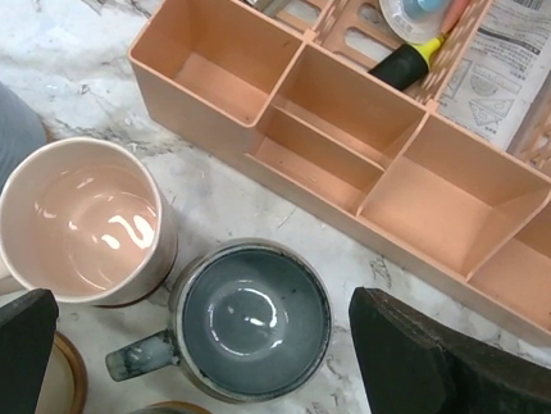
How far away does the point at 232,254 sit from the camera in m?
0.261

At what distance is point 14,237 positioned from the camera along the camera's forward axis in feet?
0.838

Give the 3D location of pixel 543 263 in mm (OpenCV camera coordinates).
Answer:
(190, 41, 375)

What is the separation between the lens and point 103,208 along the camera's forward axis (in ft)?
1.095

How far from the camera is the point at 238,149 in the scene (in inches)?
12.69

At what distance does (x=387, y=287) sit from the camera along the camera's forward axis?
361 mm

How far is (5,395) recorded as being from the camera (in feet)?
0.346

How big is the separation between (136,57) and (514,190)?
9.42 inches

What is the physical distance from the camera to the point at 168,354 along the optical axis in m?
0.256

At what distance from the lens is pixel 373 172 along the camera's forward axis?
1.055 feet

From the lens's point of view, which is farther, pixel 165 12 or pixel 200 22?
pixel 200 22

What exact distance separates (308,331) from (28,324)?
7.62 inches

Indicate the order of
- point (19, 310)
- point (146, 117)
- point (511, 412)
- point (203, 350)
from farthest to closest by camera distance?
point (146, 117) > point (203, 350) > point (19, 310) > point (511, 412)

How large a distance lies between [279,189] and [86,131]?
5.78 inches

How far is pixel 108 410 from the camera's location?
0.321 m

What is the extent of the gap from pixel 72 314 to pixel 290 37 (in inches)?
8.97

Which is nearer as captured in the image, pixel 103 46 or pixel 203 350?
pixel 203 350

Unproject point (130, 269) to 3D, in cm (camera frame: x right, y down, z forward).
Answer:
(-9.8, 4.2, 33.2)

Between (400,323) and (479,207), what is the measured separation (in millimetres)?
266

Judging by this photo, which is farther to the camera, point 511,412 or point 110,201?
point 110,201

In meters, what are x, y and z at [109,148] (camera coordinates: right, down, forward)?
(-0.088, -0.031, 0.263)

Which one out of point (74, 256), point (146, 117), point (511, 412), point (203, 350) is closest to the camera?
point (511, 412)

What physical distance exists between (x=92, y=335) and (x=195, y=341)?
0.099m
